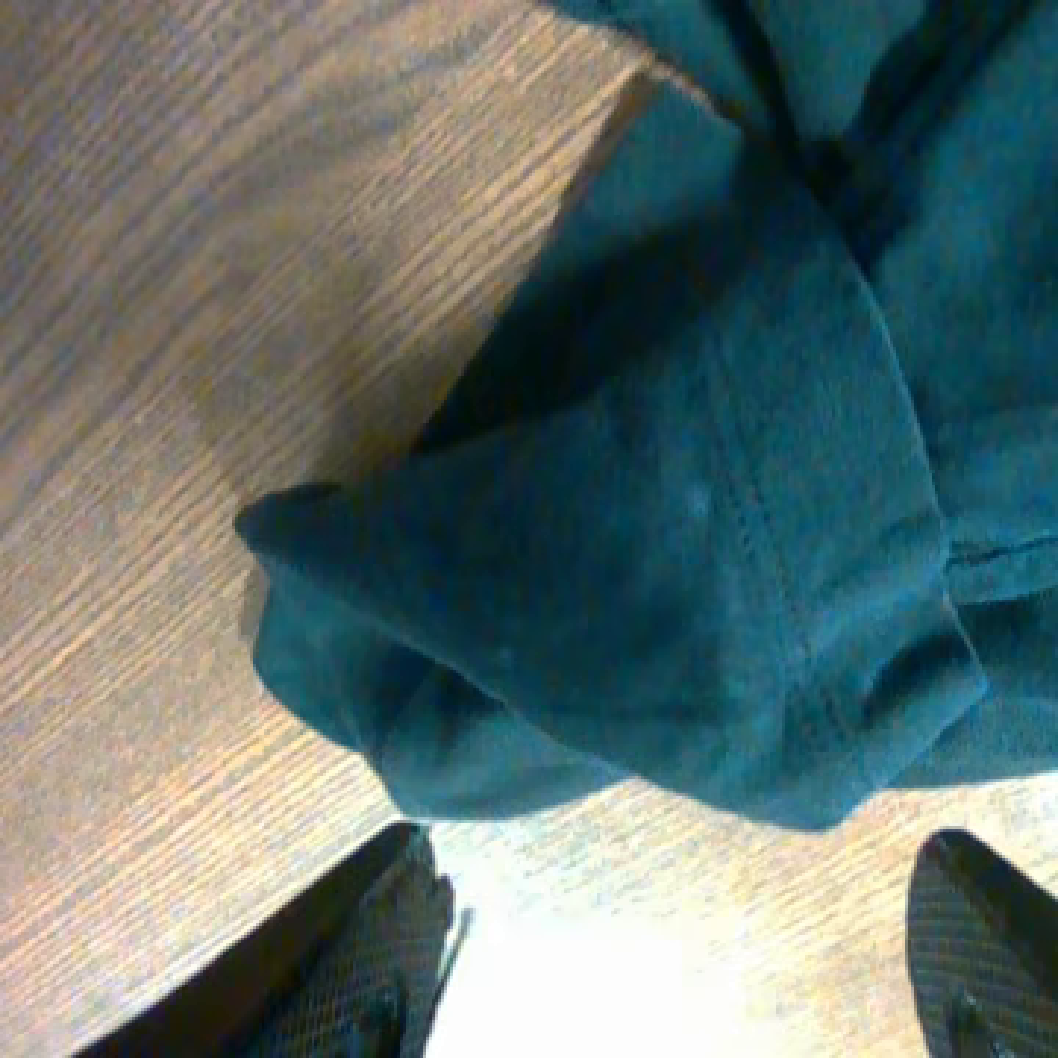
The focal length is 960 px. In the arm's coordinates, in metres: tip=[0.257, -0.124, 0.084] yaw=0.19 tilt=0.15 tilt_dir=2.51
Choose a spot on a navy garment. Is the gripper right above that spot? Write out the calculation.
Navy garment: pixel (906, 489)
Where the gripper would land: (701, 701)
Error right in the picture ≈ 0.026 m
Error up in the picture ≈ 0.029 m
Picture right, in the arm's axes = (cos(yaw), sin(yaw)) = (cos(0.19), sin(0.19)) = (0.982, 0.189)
Picture up, in the arm's axes = (-sin(yaw), cos(yaw)) = (-0.189, 0.982)
Move = error right * picture right + error up * picture up = 0.026 * (0.982, 0.189) + 0.029 * (-0.189, 0.982) = (0.020, 0.033) m
Target = tip + move = (0.257, -0.124) + (0.020, 0.033) = (0.277, -0.091) m
Length of the move = sqrt(0.020^2 + 0.033^2) = 0.039 m
Lined up (within 0.02 m)? 0.039 >= 0.02, so no
